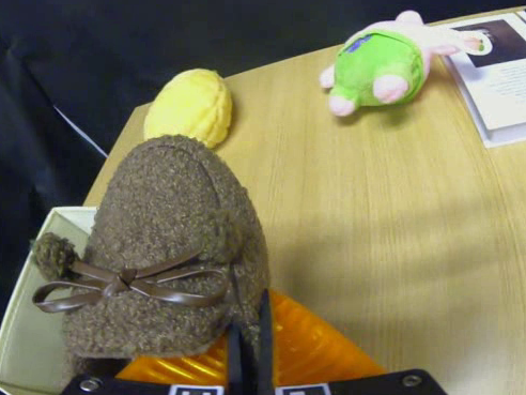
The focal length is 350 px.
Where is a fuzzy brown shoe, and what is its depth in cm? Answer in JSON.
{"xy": [167, 251], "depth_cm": 12.5}
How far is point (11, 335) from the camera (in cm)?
23.8
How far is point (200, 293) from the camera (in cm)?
11.3
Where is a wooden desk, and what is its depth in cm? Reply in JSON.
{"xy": [520, 261], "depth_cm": 24.8}
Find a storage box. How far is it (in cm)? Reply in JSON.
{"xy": [28, 347], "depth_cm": 24.7}
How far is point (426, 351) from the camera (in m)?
0.234
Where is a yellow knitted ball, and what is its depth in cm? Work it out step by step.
Position in the image: (190, 108)
Edge pixels: (153, 102), (233, 112)
Size in pixels = √((233 − 153)² + (112 − 102)²) = 81 px
Physical size ≈ 13.1 cm
Distance = focal length × physical size / size in pixels = 350 × 13.1 / 81 = 56.6 cm
